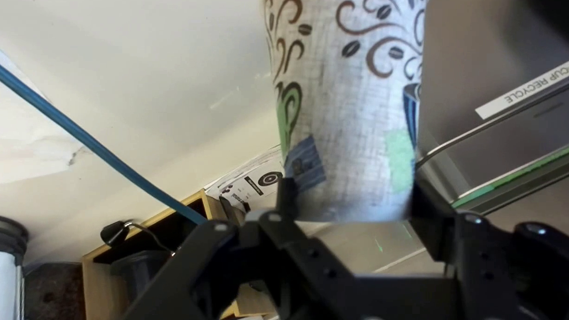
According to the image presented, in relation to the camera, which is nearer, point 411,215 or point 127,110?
point 411,215

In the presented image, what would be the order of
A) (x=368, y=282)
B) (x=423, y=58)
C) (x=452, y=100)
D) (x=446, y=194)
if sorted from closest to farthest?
(x=368, y=282)
(x=446, y=194)
(x=452, y=100)
(x=423, y=58)

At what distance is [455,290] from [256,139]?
0.42m

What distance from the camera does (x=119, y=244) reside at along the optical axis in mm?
551

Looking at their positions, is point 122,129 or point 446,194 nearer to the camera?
point 446,194

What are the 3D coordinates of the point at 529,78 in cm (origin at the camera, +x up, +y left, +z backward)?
(7.5, -22.5, -31.2)

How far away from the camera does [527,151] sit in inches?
11.36

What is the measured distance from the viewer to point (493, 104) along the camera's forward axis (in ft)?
1.02

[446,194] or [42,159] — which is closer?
[446,194]

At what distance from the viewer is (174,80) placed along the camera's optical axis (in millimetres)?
357

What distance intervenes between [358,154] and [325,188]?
0.02 metres

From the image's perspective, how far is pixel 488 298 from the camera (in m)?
0.08

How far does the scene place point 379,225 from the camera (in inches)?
21.99

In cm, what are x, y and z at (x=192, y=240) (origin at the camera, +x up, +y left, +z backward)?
(-2.6, 2.9, -10.8)

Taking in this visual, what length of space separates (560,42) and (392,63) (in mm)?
284

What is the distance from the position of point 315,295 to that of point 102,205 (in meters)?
0.49

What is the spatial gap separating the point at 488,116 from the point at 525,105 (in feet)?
0.10

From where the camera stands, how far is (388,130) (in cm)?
14.5

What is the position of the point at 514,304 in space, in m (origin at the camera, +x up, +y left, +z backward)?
(-0.032, -0.050, -0.074)

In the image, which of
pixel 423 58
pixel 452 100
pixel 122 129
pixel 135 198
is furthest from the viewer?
pixel 135 198

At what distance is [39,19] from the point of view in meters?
0.26

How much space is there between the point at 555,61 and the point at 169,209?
52.3cm

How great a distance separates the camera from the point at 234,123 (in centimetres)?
44.5
